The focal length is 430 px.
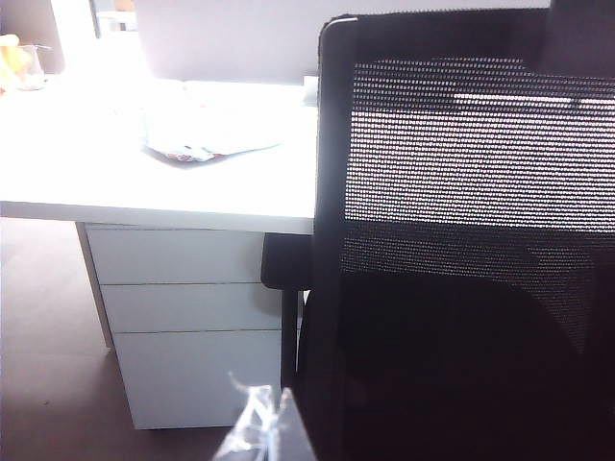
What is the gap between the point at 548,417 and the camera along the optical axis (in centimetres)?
59.6

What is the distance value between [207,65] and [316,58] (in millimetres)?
290

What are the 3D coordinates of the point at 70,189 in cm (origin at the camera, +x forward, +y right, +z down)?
(58.6, -32.7, -5.6)

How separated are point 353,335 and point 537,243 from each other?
9.32 inches

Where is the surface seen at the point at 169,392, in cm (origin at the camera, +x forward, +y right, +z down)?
(102.4, -34.1, 37.6)

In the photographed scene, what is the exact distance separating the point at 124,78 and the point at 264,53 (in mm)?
443

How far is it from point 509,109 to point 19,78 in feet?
3.711

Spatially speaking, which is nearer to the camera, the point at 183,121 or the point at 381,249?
the point at 381,249

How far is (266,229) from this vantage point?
21.21 inches

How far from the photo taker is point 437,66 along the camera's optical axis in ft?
1.168

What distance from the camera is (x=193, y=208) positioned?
0.542m

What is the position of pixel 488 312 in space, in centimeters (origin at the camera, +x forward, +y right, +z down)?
(52.1, 20.6, 9.6)

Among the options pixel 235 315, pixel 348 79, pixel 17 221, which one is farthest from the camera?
pixel 17 221

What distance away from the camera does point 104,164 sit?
66.8cm

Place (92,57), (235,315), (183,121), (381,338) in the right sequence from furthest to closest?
(92,57) > (235,315) > (183,121) > (381,338)

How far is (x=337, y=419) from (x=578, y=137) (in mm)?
451

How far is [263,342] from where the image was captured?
37.93 inches

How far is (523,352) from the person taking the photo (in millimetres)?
552

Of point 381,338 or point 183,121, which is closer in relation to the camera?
point 381,338

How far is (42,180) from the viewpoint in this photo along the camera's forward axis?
61.0 centimetres

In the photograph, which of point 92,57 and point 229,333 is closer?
point 229,333

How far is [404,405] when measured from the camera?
59.8 centimetres

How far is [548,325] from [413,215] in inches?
9.30
